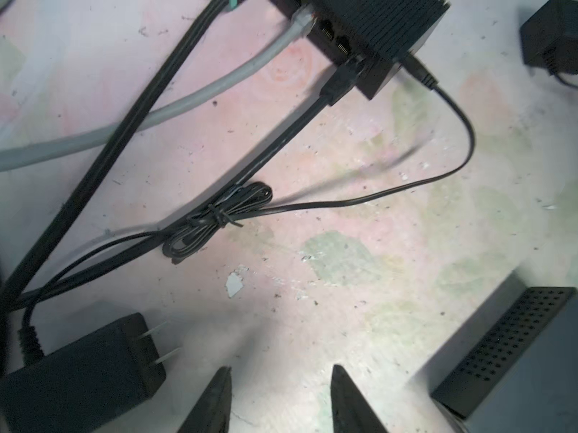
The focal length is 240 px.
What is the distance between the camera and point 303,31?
0.169 m

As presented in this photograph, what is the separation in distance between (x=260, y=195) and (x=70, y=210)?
0.328 feet

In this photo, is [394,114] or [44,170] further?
[394,114]

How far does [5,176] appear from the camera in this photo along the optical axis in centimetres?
12.7

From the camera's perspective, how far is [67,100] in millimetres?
142

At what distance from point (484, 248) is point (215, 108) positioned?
0.201 meters

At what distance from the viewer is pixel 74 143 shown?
0.138 m

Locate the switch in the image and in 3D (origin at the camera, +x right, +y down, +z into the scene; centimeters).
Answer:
[373,26], at (5.0, -10.6, 15.7)

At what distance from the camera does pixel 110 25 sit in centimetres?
15.8

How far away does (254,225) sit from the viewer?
146 millimetres

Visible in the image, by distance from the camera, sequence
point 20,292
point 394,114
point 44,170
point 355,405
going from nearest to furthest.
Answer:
point 355,405, point 20,292, point 44,170, point 394,114

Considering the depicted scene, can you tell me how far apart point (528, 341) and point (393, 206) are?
3.91 inches

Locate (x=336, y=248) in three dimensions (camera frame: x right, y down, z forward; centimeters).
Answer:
(2.9, 2.0, 15.2)

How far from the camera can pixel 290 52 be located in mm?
177

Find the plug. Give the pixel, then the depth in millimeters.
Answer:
(339, 80), 158 millimeters

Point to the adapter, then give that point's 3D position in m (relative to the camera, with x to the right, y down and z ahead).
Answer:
(84, 371), at (-0.086, 0.061, 0.094)

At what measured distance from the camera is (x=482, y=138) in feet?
0.629

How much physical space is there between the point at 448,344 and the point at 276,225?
12.9 centimetres

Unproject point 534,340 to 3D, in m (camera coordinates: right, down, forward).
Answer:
(0.135, 0.064, 0.135)
